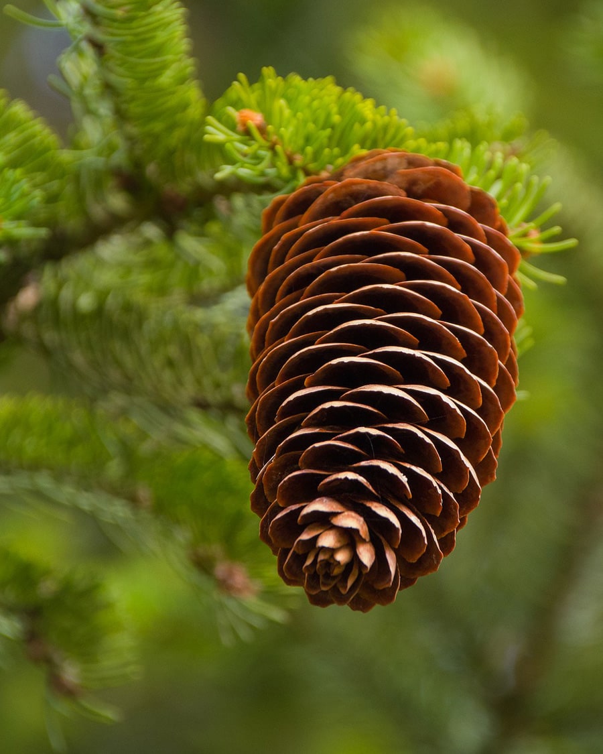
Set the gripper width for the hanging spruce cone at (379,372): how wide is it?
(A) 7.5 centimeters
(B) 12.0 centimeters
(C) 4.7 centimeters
C
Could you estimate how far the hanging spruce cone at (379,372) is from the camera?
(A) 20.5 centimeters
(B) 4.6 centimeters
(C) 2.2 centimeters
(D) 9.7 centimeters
A
